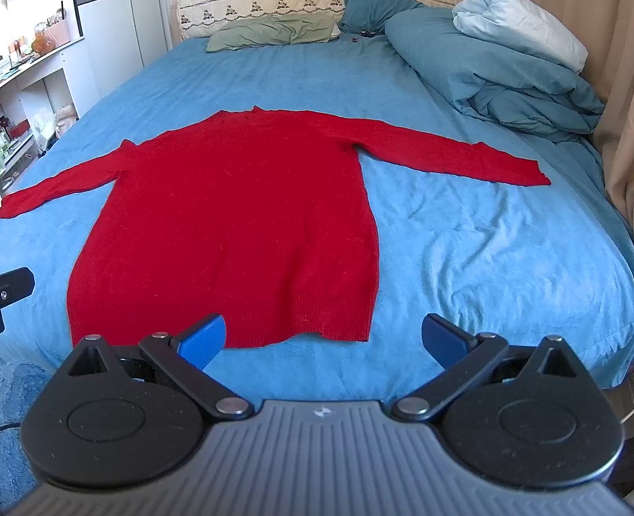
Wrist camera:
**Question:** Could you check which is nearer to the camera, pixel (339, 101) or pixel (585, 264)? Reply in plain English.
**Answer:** pixel (585, 264)

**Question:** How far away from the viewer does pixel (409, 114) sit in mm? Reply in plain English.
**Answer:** About 709 mm.

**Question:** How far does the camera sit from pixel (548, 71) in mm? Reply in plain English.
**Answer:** It's roughly 537 mm from the lens.

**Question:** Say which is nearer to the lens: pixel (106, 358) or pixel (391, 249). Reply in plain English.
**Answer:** Should be pixel (106, 358).

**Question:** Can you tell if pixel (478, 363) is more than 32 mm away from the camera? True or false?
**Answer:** True.

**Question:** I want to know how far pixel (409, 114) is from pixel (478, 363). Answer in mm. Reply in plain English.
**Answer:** Approximately 777 mm.

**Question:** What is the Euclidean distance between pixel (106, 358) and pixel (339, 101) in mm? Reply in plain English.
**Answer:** Around 836 mm, point to point.

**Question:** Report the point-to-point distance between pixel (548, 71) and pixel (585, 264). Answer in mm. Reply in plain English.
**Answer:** Approximately 576 mm.

